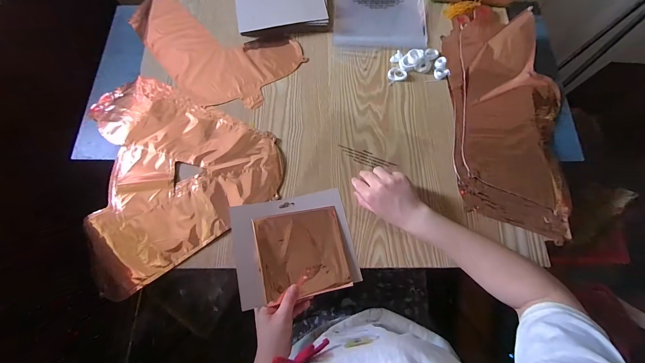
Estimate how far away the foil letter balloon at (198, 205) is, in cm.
51.1
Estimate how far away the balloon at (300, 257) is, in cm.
45.2
